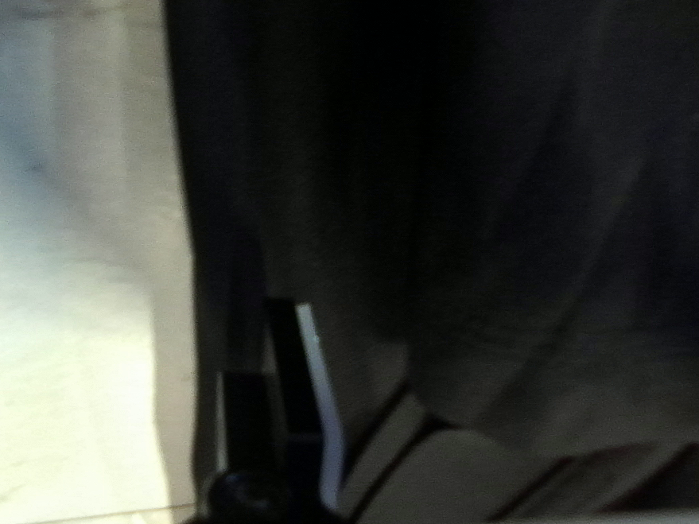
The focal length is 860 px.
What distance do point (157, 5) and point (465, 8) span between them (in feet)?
0.162

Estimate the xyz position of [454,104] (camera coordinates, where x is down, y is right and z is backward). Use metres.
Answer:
(-0.026, 0.017, -0.154)

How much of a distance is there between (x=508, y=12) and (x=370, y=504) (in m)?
0.107

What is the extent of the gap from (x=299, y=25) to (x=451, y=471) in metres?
0.106

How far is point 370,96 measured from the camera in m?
0.152

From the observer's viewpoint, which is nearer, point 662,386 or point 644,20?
point 644,20

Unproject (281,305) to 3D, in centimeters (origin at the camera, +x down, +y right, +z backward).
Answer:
(0.7, -1.1, -13.6)

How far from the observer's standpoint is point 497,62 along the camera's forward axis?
0.151 m

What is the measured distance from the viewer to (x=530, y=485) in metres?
0.207

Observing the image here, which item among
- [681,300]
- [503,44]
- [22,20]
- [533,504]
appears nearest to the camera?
[22,20]

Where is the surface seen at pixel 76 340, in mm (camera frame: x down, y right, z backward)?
(15, -52, -158)

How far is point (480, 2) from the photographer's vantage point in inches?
5.79

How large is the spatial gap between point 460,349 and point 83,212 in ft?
0.251

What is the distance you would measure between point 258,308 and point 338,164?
3.0 centimetres

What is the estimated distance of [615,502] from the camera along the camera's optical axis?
21.9 centimetres

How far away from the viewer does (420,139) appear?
0.159 metres

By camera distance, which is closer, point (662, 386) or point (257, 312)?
point (257, 312)

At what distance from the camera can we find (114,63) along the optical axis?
0.452 feet

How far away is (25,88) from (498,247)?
8.7 centimetres

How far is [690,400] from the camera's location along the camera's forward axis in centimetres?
18.8

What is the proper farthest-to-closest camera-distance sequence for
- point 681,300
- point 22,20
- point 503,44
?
1. point 681,300
2. point 503,44
3. point 22,20

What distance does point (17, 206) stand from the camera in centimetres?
14.2

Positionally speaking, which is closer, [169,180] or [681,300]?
[169,180]
